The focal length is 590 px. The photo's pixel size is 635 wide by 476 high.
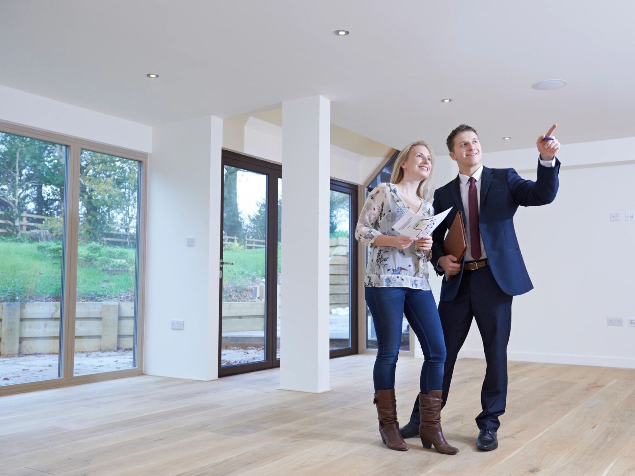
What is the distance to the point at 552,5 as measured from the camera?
318 cm

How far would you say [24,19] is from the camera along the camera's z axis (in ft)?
11.1

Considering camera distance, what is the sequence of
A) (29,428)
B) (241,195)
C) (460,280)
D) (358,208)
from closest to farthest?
(460,280)
(29,428)
(241,195)
(358,208)

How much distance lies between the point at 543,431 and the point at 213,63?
3.05 metres

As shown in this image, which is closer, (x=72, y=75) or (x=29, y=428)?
(x=29, y=428)

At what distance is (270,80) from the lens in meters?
4.35

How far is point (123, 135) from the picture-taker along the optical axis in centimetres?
541

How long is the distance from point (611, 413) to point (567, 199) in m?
3.39

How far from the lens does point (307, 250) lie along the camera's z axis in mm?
4537

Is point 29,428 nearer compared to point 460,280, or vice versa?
point 460,280

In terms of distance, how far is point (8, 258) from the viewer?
4532mm

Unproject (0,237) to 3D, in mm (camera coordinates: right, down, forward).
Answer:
(-2373, -2, 4478)

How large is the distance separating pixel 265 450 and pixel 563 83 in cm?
343

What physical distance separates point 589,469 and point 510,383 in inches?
98.8

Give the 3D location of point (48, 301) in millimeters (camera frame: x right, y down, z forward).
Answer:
(-2155, 511, 4794)

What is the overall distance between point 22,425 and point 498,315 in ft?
8.76

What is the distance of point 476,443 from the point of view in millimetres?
2719

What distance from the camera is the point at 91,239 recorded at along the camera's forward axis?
5166mm

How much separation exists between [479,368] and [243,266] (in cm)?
249

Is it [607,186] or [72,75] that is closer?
[72,75]

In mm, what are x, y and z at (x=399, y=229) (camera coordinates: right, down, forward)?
(353, -37, 2539)

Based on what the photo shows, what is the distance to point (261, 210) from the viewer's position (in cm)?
592

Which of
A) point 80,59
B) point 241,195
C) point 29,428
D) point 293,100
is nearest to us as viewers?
point 29,428
